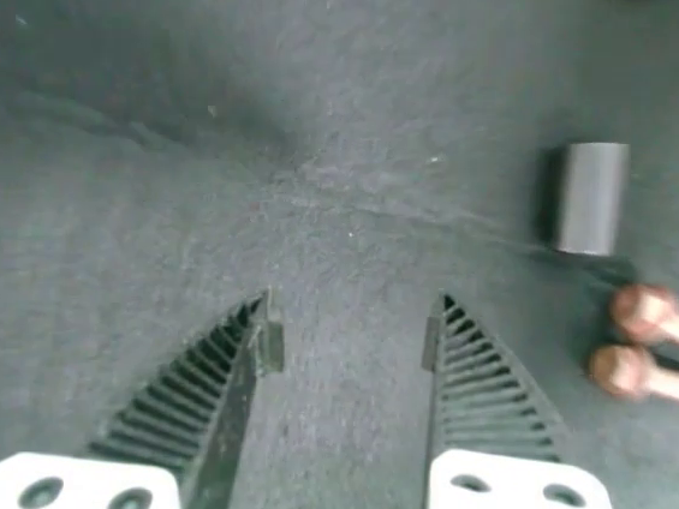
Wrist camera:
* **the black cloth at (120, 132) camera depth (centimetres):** 16
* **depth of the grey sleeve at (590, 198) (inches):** 6
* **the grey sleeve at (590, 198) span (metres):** 0.03
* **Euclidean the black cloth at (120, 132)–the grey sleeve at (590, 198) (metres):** 0.14
